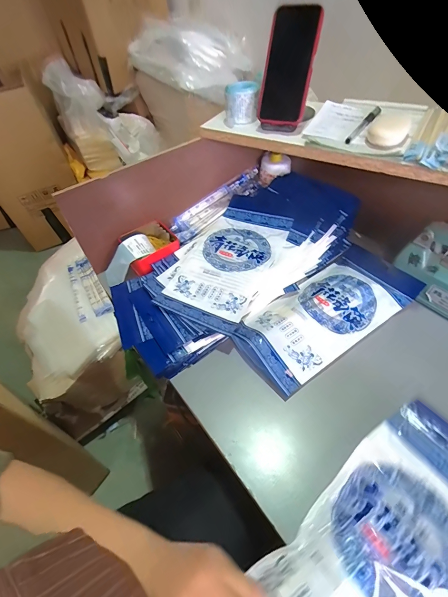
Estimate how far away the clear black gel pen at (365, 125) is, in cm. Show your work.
Edges: (344, 143), (380, 107)
Actual span across the line of sight ≈ 8.6 cm
Span in pixels = sqrt((380 - 344)^2 + (143 - 107)^2) = 51 px
Focal length ≈ 300 px
Distance from the camera = focal length * actual span / span in pixels = 300 * 8.6 / 51 = 50.6 cm
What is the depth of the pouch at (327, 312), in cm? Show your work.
Edges: (253, 369), (389, 264)
Actual span across the line of sight ≈ 28.6 cm
Span in pixels = sqrt((389 - 253)^2 + (369 - 264)^2) = 172 px
Distance from the camera = focal length * actual span / span in pixels = 300 * 28.6 / 172 = 49.9 cm
